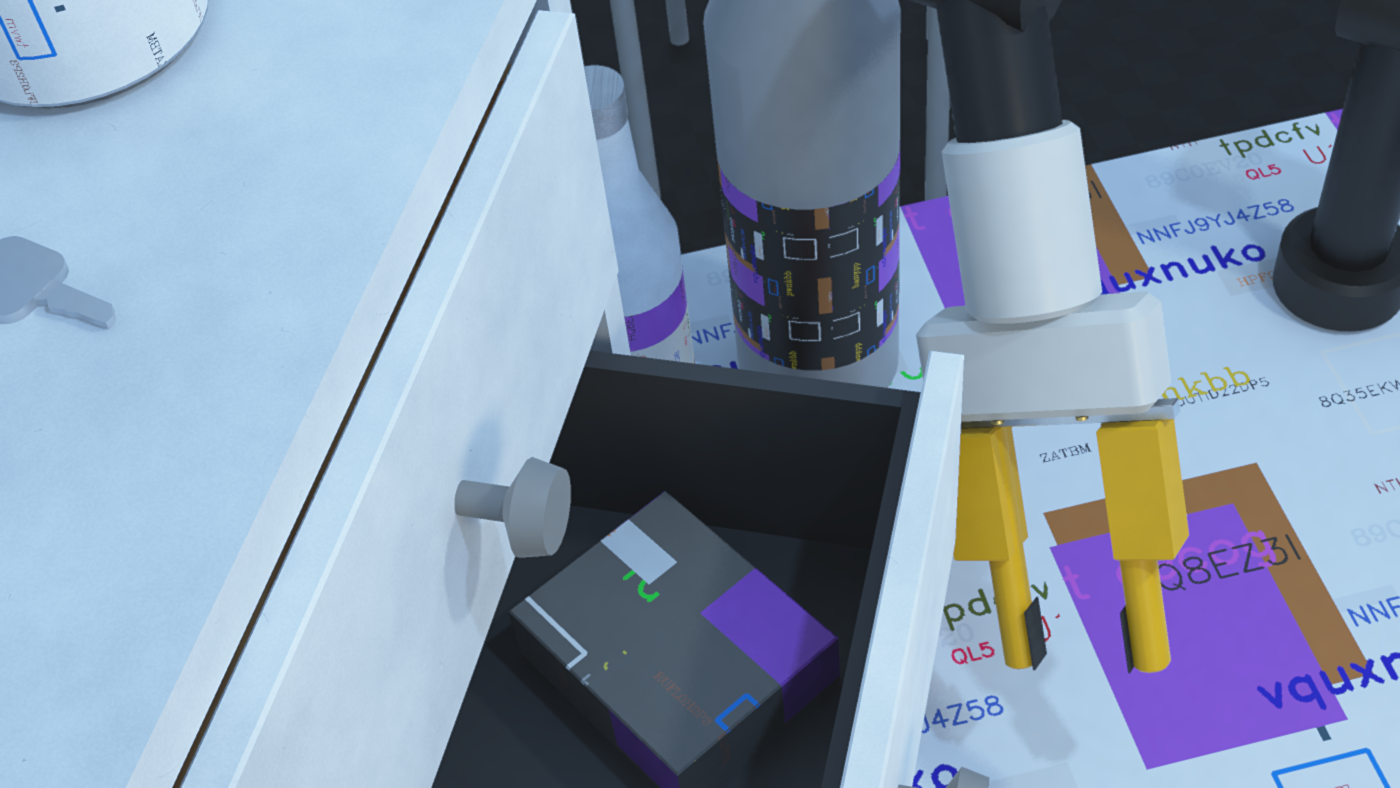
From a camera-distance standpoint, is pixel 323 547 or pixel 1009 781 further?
pixel 1009 781

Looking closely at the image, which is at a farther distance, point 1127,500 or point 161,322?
point 1127,500

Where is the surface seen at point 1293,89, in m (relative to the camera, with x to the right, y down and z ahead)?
(0.827, -0.424, 2.455)

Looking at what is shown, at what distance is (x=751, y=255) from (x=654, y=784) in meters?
0.31

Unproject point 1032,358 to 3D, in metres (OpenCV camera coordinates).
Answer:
(0.128, -0.014, 0.676)

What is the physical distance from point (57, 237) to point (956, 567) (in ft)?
1.71

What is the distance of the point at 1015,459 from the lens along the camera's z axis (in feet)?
2.38

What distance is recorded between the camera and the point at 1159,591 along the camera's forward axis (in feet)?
2.29

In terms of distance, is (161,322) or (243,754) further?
(161,322)

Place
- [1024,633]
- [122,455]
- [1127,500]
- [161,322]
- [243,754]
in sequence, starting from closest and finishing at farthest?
[243,754]
[122,455]
[161,322]
[1127,500]
[1024,633]

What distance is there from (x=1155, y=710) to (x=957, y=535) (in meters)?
0.16

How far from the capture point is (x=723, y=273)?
3.321 ft

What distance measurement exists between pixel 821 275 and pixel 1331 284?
28.1 centimetres

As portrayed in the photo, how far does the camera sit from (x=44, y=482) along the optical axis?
404mm

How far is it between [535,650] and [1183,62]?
2.08 metres

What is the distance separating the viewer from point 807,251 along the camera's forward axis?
84.0 centimetres

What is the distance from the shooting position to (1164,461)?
0.67 meters

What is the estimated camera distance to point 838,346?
89.4 cm

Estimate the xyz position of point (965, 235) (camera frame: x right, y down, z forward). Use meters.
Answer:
(0.101, -0.060, 0.671)

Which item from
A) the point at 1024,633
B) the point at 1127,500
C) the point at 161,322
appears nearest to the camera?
the point at 161,322

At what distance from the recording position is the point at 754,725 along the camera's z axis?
0.62 m

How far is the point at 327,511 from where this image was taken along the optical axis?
0.42 m

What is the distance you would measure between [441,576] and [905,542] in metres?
0.16
